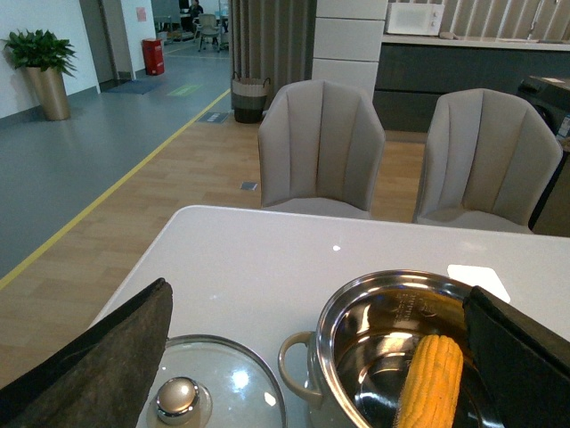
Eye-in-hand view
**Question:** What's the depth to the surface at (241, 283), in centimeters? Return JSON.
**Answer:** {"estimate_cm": 63.5}

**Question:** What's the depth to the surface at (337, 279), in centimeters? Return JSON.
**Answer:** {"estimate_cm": 65.1}

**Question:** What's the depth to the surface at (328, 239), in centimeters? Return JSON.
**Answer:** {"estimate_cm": 75.9}

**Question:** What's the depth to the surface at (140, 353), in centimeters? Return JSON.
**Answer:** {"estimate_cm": 8.2}

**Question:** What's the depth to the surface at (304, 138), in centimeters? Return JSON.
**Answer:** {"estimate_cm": 143.1}

